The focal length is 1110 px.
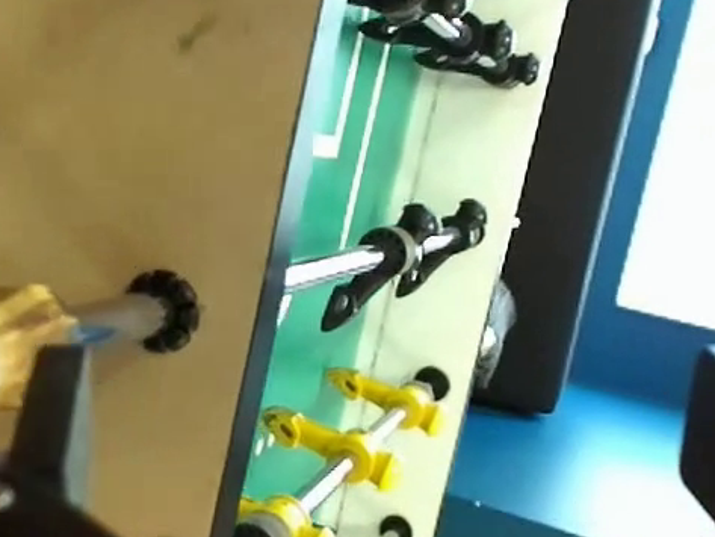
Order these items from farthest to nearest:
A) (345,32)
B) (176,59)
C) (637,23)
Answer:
(637,23) → (345,32) → (176,59)

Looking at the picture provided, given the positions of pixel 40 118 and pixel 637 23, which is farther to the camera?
pixel 637 23

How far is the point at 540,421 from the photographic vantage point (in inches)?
121.56

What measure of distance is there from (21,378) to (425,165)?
2.784 feet

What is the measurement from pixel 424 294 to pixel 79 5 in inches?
29.10

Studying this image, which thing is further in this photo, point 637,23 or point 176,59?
point 637,23

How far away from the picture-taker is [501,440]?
2760 millimetres

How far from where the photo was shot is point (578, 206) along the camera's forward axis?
3042 millimetres

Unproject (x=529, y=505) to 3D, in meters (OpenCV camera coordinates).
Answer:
(0.327, 0.466, 2.266)

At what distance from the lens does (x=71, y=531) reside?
0.346ft

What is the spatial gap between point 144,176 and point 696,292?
3.476 m

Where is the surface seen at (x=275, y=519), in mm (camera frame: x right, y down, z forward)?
(-44, 133, 588)

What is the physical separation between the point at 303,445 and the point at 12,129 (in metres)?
0.453

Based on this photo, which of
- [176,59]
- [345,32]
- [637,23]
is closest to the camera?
[176,59]

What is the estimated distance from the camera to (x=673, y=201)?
366.6cm

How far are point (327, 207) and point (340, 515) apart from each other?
15.97 inches

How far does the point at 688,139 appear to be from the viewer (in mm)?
3638

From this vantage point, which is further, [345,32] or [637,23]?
[637,23]

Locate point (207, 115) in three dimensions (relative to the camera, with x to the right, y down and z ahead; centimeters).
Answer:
(-5.0, -5.1, 36.5)

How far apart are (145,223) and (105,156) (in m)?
0.028

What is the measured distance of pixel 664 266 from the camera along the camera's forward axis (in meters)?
3.693

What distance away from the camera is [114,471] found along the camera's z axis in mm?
381

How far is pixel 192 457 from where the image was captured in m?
0.374
